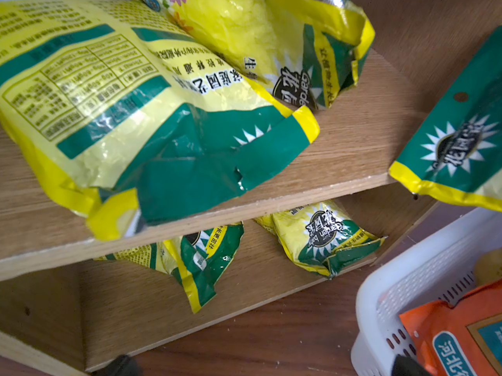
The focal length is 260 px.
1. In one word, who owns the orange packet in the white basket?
Unknown
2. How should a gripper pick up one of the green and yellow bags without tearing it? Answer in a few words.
Grip gently and lift slowly.
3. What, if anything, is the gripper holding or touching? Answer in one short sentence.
The gripper doesn't appear to be holding or touching anything.
4. Say which of the bottom-tier bags at pixel 323,241 and the spot at pixel 113,120 is closer to the gripper's fingertips.
The spot at pixel 113,120
